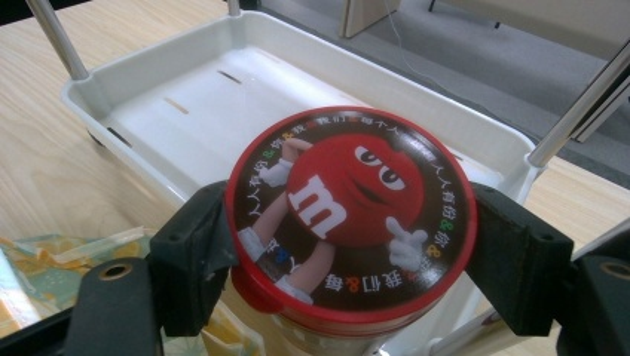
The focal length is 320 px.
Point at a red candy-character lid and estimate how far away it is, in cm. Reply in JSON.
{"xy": [352, 223], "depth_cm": 7.7}
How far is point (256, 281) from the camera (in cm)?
7.1
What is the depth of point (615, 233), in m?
0.07
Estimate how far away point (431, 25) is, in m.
1.80
